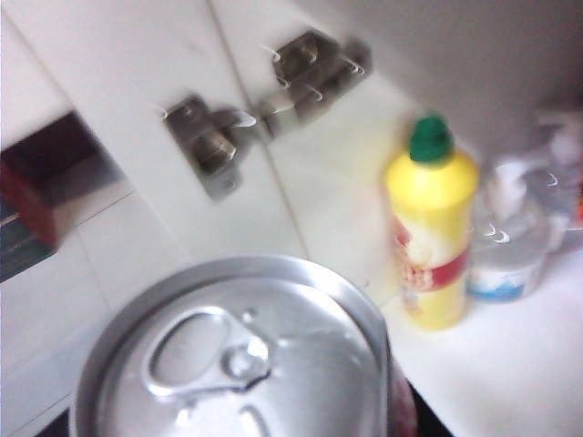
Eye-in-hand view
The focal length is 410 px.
The physical width of the yellow bottle comes out to 57 millimeters.
The camera's distance to the yellow bottle comes out to 294 millimeters.
